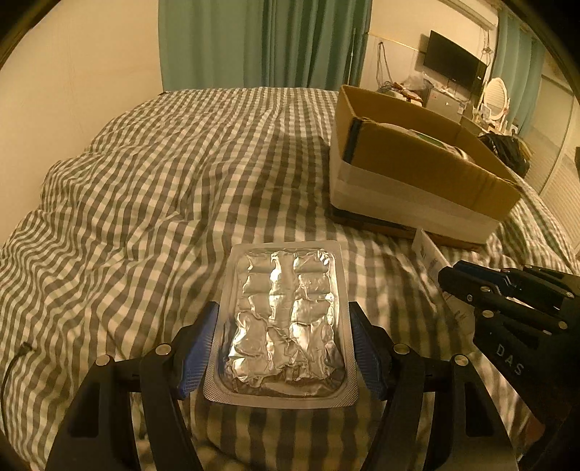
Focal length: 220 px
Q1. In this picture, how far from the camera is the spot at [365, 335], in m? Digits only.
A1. 0.085

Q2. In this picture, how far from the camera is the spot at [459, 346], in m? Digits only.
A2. 0.121

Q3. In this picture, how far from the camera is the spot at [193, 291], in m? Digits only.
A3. 0.162

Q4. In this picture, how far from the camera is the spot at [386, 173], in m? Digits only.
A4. 0.161

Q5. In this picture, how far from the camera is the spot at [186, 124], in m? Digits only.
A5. 0.325

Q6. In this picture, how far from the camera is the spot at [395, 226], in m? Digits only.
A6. 0.203

